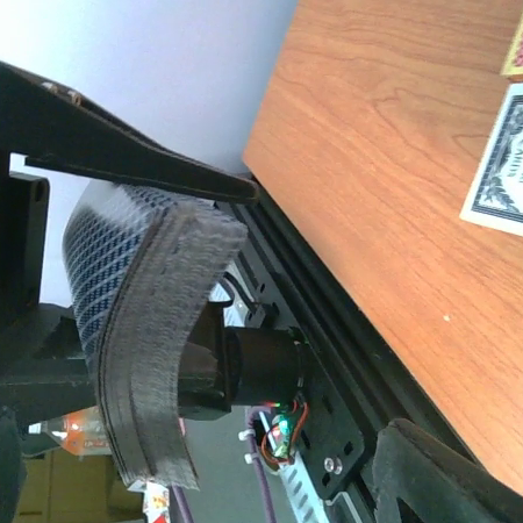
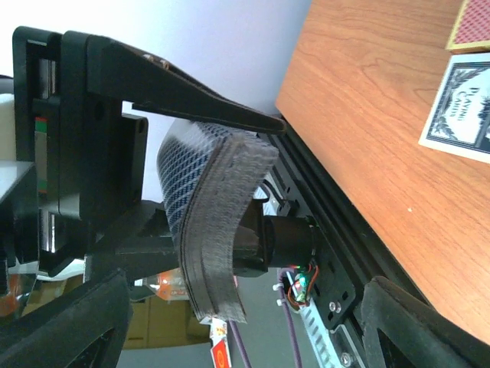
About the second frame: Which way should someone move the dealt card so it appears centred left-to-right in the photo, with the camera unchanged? Left.
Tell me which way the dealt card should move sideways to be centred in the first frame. Left.
